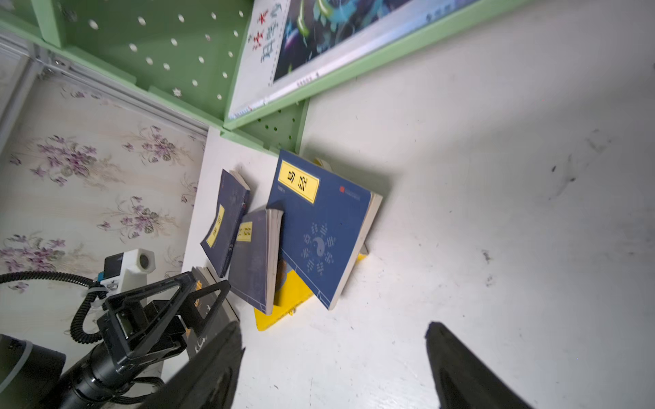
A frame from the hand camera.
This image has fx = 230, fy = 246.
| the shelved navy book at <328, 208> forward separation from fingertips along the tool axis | 17.6 centimetres |
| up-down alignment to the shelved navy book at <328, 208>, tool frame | down 3.9 centimetres |
